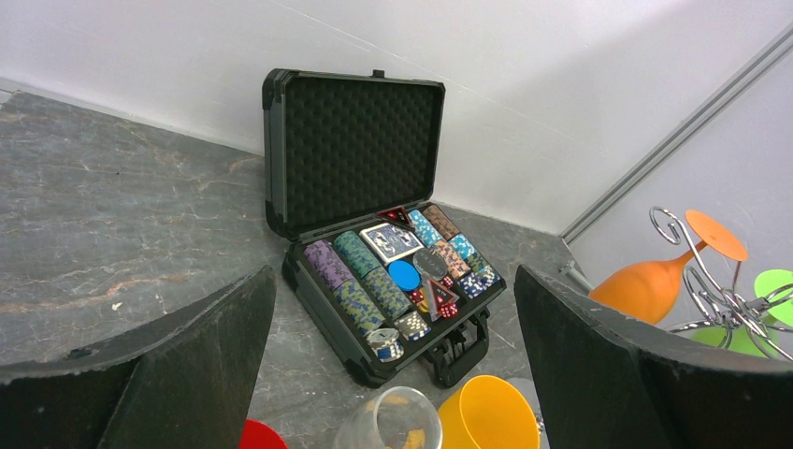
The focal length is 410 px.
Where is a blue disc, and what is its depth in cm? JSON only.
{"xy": [403, 273], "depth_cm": 58.1}
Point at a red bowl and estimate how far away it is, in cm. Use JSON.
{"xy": [260, 430], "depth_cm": 26.0}
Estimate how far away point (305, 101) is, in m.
0.499
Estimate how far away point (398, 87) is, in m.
0.613
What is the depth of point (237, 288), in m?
0.116
